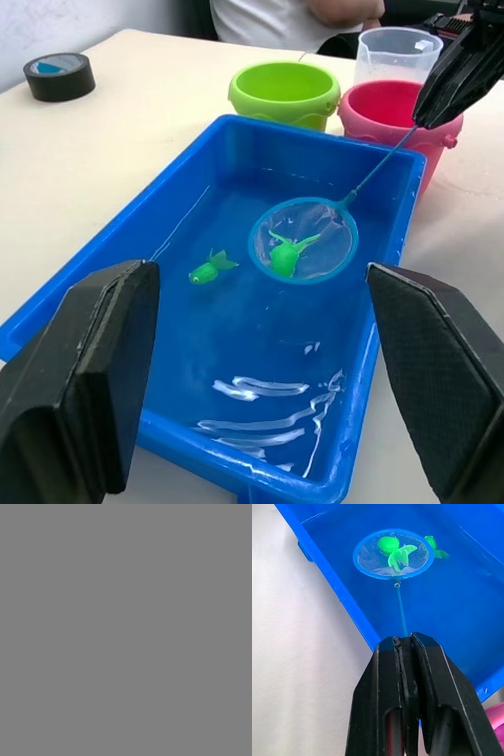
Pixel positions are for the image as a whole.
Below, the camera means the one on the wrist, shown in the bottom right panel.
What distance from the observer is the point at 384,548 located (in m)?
0.201

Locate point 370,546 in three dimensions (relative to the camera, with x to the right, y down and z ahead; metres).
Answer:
(-0.007, -0.085, 0.207)

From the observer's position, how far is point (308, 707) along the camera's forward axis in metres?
0.204

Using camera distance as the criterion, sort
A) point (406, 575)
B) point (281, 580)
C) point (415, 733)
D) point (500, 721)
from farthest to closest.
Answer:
point (281, 580), point (406, 575), point (500, 721), point (415, 733)

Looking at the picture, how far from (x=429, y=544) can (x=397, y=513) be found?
0.099m

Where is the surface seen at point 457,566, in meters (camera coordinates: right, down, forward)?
(0.091, -0.072, 0.227)

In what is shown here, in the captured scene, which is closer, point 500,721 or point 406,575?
point 500,721

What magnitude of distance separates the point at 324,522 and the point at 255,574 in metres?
0.113

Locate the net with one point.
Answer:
[393, 553]

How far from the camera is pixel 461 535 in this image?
0.792 feet

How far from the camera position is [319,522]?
0.920 ft

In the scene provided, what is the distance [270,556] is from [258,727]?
213 millimetres

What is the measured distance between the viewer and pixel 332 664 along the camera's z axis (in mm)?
217

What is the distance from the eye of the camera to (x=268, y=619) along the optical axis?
24.7 cm

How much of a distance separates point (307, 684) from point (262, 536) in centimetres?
22.6

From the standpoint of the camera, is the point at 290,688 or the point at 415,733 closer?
the point at 415,733

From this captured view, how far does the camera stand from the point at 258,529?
304mm

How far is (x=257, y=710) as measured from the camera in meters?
0.206
